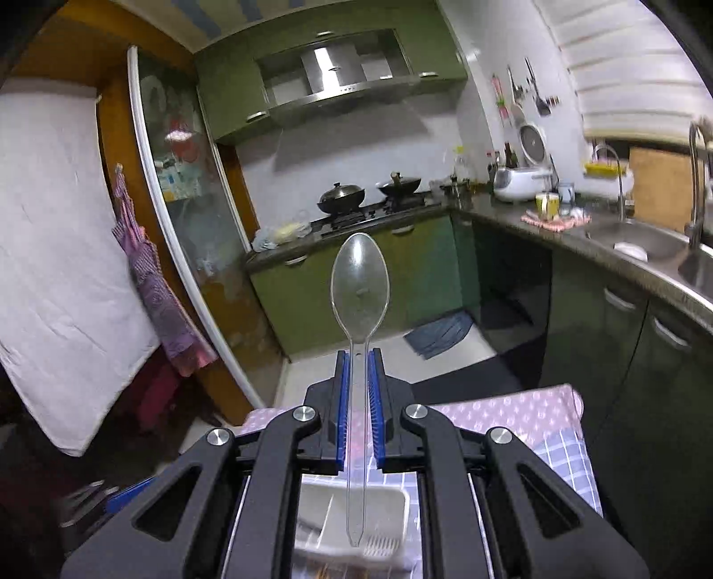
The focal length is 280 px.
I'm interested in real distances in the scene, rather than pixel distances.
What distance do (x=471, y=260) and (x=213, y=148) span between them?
5.861 feet

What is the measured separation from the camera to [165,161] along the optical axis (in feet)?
3.18

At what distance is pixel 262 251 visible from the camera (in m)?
1.77

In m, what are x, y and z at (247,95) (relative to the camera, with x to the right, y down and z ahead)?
(-0.678, -1.274, 1.325)

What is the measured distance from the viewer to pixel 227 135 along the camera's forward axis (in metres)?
1.46

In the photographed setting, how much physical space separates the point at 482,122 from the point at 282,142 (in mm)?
1466

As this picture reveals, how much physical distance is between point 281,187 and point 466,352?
1.75 metres

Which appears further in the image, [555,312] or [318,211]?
[318,211]

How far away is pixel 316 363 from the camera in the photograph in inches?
74.30

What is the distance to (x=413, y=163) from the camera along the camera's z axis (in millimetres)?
1928

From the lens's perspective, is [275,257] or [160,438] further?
[275,257]

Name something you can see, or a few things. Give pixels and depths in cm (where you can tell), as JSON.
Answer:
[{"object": "caddy", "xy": [392, 511], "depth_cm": 17.6}, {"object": "clear plastic spoon", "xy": [360, 285]}]

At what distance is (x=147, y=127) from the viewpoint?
0.81 m

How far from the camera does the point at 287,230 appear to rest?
1.79m

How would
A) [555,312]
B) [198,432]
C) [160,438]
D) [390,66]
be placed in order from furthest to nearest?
[390,66] → [198,432] → [160,438] → [555,312]

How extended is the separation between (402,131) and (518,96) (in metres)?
0.97

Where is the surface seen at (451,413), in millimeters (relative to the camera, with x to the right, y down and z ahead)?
(160, 195, 400)

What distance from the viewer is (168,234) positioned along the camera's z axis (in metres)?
0.92
